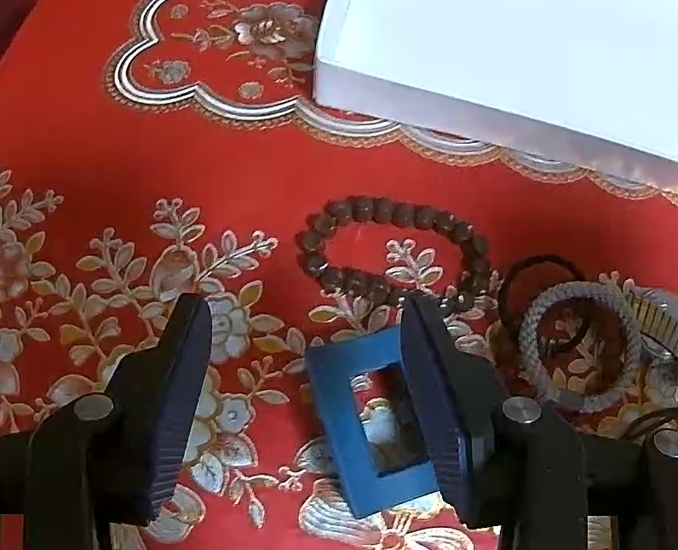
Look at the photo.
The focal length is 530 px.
Give me the range from the camera to the surface at [122, 14].
A: 25.8cm
B: 14.5cm
Answer:
A: 25.8cm
Determine whether the surface at [180, 526] or the surface at [505, 206] is closer to the camera.
A: the surface at [180, 526]
B: the surface at [505, 206]
Answer:
A: the surface at [180, 526]
Checking: how far is the surface at [398, 500] from my camera right now?
A: 7.8cm
B: 3.6cm
C: 16.7cm
Answer:
C: 16.7cm
What distance is the surface at [337, 289] from the camera at?
A: 33.1cm
B: 21.3cm
Answer:
B: 21.3cm
